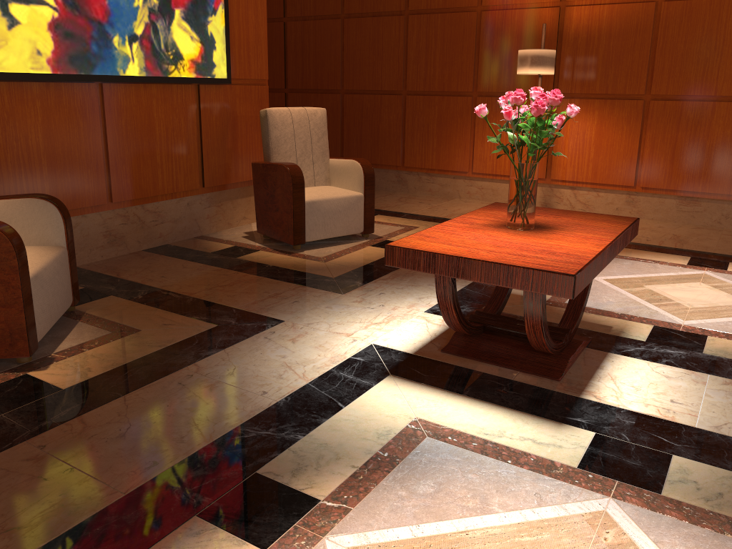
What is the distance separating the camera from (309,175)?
4843 mm

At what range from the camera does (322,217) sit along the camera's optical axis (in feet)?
14.8

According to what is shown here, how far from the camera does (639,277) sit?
3935mm

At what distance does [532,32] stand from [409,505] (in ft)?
16.9

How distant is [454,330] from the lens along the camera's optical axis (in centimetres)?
274

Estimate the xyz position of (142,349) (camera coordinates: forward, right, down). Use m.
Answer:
(2.76, -0.97, 0.44)

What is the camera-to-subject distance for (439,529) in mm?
1657

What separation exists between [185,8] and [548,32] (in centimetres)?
329

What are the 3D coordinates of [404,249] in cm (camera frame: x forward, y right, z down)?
(239, 15, 0)

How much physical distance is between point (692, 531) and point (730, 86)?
455 centimetres

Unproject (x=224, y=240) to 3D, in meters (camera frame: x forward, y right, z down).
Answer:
(4.71, -1.06, -0.06)

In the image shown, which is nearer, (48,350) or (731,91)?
(48,350)

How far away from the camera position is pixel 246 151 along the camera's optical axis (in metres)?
5.10

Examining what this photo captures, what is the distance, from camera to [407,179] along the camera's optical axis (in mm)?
6959

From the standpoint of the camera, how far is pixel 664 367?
2.65m

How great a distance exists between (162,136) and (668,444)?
3.61 metres

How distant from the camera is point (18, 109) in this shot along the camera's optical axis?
3510 mm

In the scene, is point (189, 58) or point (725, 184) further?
point (725, 184)

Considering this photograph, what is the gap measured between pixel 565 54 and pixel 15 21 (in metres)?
4.43

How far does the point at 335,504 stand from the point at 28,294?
5.21ft

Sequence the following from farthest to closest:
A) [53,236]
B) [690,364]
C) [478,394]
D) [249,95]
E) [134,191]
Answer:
[249,95]
[134,191]
[53,236]
[690,364]
[478,394]

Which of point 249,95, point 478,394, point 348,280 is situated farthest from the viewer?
point 249,95

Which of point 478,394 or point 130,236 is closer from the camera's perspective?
point 478,394
